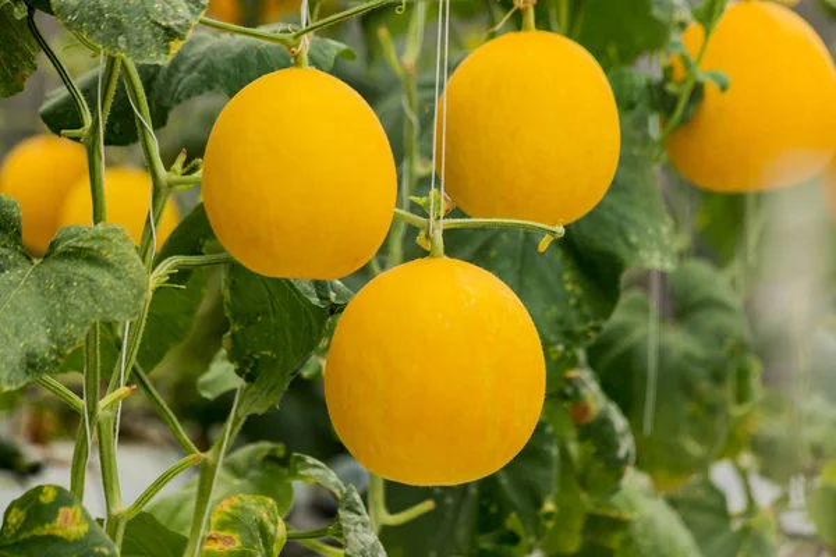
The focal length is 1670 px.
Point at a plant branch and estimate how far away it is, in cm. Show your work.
Location: (62, 71)
Edges: (29, 6), (89, 124)
Size in the image = √((89 - 29)² + (124 - 6)²) = 132 px
Physical size ≈ 8.7 cm
Depth = focal length · physical size / size in the image = 1670 · 8.7 / 132 = 110.1 cm
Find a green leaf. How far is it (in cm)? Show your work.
Location: (188, 78)
Edges: (41, 117), (344, 45)
Size in the image = √((344 - 41)² + (117 - 45)²) = 311 px
Physical size ≈ 24.1 cm
Depth = focal length · physical size / size in the image = 1670 · 24.1 / 311 = 129.4 cm
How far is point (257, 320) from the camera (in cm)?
121.1
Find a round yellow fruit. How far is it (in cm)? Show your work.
Location: (434, 375)
Edges: (414, 483), (456, 261)
Size in the image = √((456 - 414)² + (483 - 261)²) = 226 px
Physical size ≈ 14.0 cm
Depth = focal length · physical size / size in the image = 1670 · 14.0 / 226 = 103.5 cm
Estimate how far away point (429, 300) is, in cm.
102.3
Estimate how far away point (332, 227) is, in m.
0.996
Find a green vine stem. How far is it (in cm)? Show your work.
Location: (482, 224)
Edges: (395, 216), (564, 230)
Size in the image = √((564 - 395)² + (230 - 216)²) = 170 px
Physical size ≈ 11.2 cm
Depth = focal length · physical size / size in the image = 1670 · 11.2 / 170 = 110.0 cm
